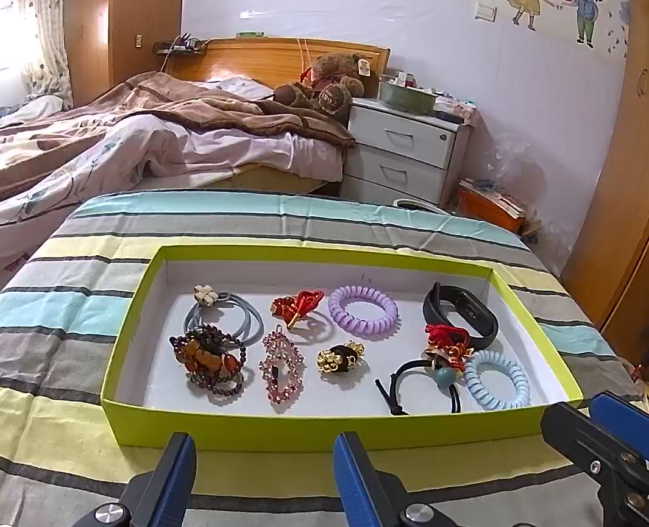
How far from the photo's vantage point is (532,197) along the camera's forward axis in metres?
1.510

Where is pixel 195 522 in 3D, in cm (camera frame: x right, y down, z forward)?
(-5.4, 11.0, 12.6)

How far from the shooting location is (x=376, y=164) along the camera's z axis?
1366 millimetres

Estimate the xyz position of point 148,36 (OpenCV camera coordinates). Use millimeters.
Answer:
(-1025, -1559, 1927)

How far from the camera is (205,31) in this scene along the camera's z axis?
2.025 m

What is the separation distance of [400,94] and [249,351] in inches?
49.34

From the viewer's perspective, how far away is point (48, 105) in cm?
187.0

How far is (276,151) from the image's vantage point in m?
1.086

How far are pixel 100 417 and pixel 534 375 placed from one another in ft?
0.956

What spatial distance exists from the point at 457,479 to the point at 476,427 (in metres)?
0.030

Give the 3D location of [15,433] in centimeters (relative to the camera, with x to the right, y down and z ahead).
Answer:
(-16.3, 8.2, 13.2)

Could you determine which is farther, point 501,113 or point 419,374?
point 501,113

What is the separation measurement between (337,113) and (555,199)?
1016 mm

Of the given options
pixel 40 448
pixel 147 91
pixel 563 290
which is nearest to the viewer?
pixel 40 448

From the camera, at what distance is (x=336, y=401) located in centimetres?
19.9

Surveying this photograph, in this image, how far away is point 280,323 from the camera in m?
0.249

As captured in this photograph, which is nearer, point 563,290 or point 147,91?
point 563,290

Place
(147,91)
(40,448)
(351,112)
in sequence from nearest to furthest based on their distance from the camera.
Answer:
(40,448) → (351,112) → (147,91)

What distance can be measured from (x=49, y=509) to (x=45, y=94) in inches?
114.60

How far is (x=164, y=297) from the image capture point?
0.251 metres

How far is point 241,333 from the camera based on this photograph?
0.233m

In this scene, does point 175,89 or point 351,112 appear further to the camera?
point 175,89

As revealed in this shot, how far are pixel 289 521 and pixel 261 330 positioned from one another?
127 millimetres
